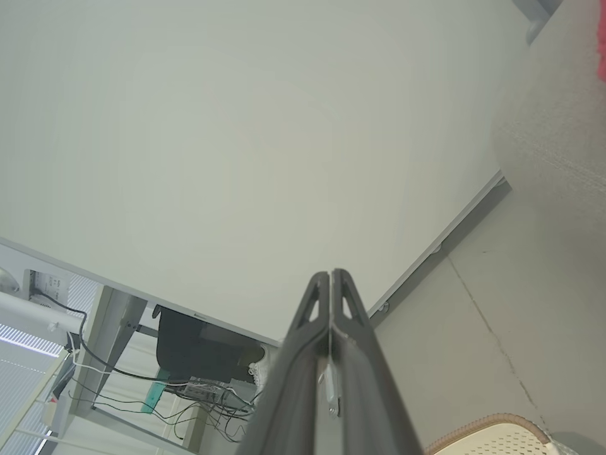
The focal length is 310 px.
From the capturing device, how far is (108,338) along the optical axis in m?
1.129

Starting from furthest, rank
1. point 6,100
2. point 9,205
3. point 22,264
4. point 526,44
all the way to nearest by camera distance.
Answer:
point 22,264 → point 9,205 → point 6,100 → point 526,44

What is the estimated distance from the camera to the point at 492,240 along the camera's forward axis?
0.704 metres

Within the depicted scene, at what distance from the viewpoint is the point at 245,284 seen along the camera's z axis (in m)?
0.840

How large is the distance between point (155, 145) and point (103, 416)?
1.481 m

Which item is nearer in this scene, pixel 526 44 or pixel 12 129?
pixel 526 44

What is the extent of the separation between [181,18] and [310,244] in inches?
19.90

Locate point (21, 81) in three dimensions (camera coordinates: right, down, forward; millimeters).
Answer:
(-516, -268, 610)

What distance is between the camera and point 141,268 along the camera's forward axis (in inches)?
32.12

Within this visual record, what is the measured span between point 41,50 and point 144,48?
0.181m

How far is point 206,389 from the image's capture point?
5.005 ft

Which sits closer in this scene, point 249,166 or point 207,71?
point 207,71

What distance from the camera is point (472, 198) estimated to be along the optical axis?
719 millimetres

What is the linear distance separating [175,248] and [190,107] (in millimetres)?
336

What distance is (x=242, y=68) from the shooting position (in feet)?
1.970

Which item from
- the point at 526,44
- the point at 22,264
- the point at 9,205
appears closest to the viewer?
the point at 526,44

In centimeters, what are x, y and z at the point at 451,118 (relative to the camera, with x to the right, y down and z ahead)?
(30.6, -22.5, 63.6)

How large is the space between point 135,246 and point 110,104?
0.322m

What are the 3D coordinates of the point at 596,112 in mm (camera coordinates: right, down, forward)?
(224, -89, 221)

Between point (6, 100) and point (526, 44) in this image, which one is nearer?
point (526, 44)

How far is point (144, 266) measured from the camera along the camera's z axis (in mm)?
812

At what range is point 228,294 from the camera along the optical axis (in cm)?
85.8

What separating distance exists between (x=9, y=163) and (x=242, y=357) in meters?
1.186
